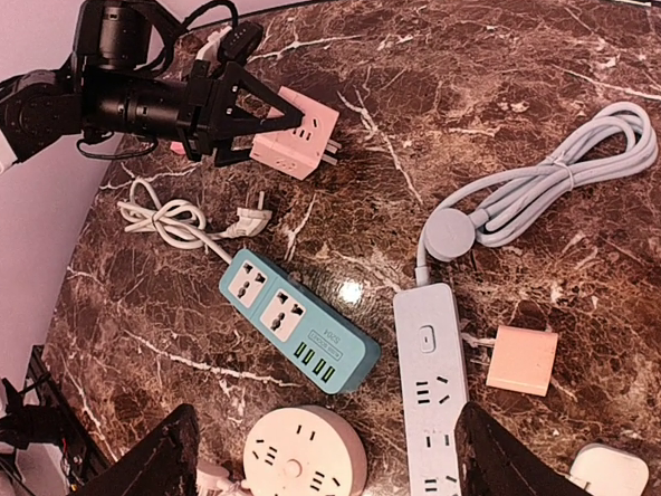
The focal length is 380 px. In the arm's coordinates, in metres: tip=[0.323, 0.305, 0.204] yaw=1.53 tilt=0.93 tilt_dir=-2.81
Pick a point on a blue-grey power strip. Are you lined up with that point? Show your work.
Blue-grey power strip: pixel (436, 392)
Where the gripper would land if it went straight down: (440, 397)
Gap right in the image ~ -0.003 m
Gap up in the image ~ 0.003 m
Image right, in the arm's axes = (cos(yaw), sin(yaw)) = (cos(1.53), sin(1.53)) = (0.041, 0.999)
Image up, in the arm's axes = (-sin(yaw), cos(yaw)) = (-0.999, 0.041)
Move = gap right * image right + gap up * image up = -0.003 * (0.041, 0.999) + 0.003 * (-0.999, 0.041) = (-0.003, -0.003) m
New position = tip + move = (0.323, 0.305) + (-0.003, -0.003) = (0.320, 0.302) m
Length of the move = sqrt((-0.003)**2 + (-0.003)**2) = 0.004 m
Lined up (within 0.02 m)? 0.004 < 0.02, so yes
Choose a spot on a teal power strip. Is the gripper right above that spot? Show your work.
Teal power strip: pixel (297, 318)
Where the gripper would land if it went straight down: (440, 397)
Gap right in the image ~ -0.109 m
Gap up in the image ~ 0.064 m
Image right, in the arm's axes = (cos(yaw), sin(yaw)) = (cos(1.53), sin(1.53)) = (0.041, 0.999)
Image up, in the arm's axes = (-sin(yaw), cos(yaw)) = (-0.999, 0.041)
Move = gap right * image right + gap up * image up = -0.109 * (0.041, 0.999) + 0.064 * (-0.999, 0.041) = (-0.068, -0.106) m
New position = tip + move = (0.323, 0.305) + (-0.068, -0.106) = (0.255, 0.199) m
Length of the move = sqrt((-0.068)**2 + (-0.106)**2) = 0.126 m
Lined up (within 0.02 m)? 0.126 >= 0.02, so no
